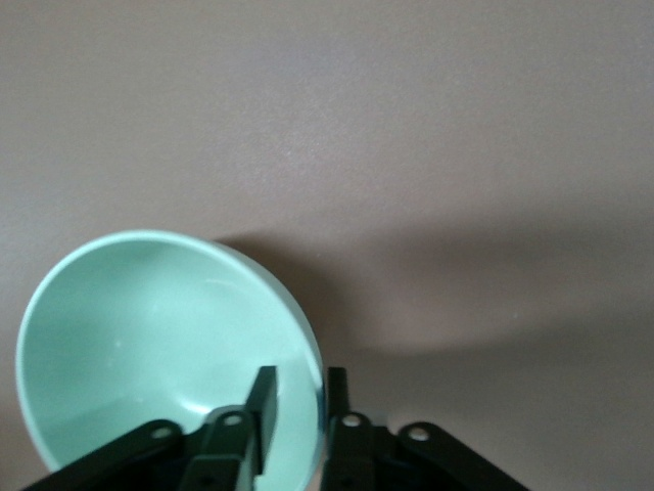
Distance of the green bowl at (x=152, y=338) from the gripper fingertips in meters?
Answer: 0.093m
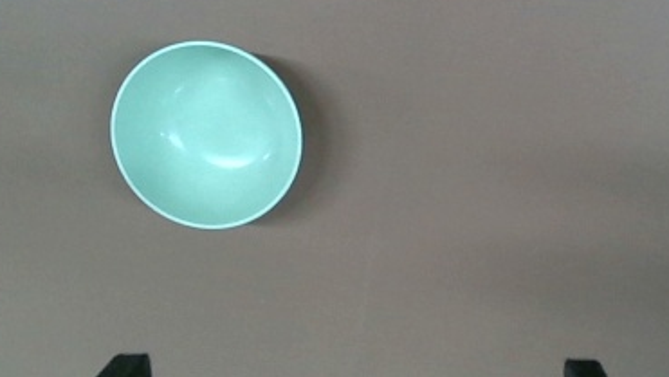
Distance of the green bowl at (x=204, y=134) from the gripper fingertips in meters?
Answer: 0.402m
